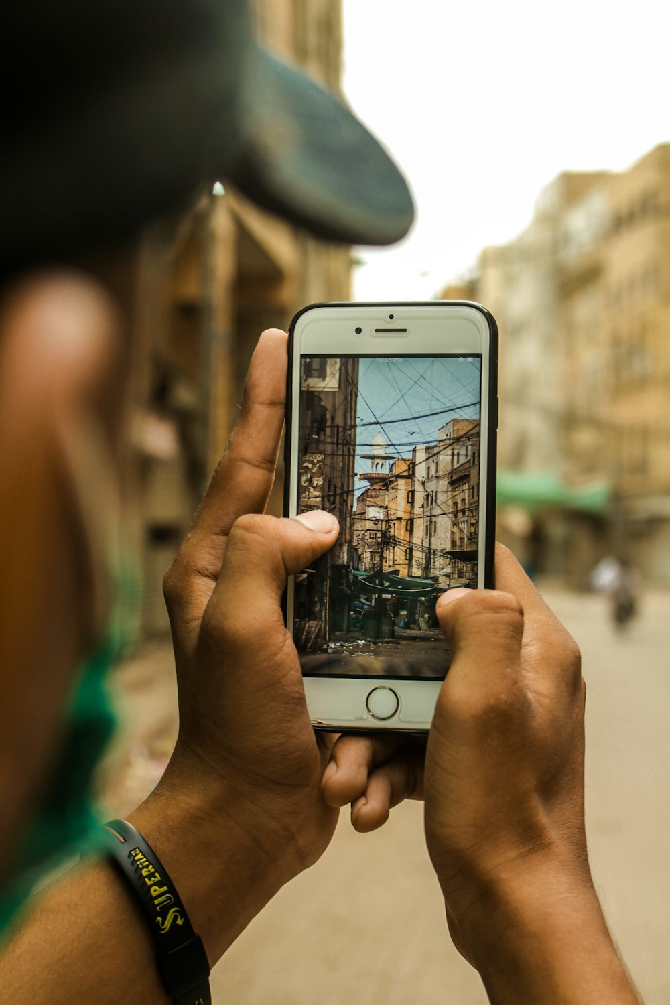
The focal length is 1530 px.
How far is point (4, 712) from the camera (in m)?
0.286
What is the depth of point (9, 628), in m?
0.279
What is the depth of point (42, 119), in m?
0.287
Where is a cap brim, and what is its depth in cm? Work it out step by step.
Pixel: (315, 160)
Edge pixels: (243, 84), (394, 240)
Span in the image = √((394 - 243)² + (240 - 84)²) = 217 px
Physical span ≈ 6.4 cm
Distance = focal length · physical span / span in the image = 1530 · 6.4 / 217 = 45.1 cm
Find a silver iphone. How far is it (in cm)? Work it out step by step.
Pixel: (386, 498)
Edge pixels: (366, 729), (402, 305)
Span in the image = √((402 - 366)² + (729 - 305)²) = 426 px
Physical span ≈ 13.4 cm
Distance = focal length · physical span / span in the image = 1530 · 13.4 / 426 = 48.1 cm
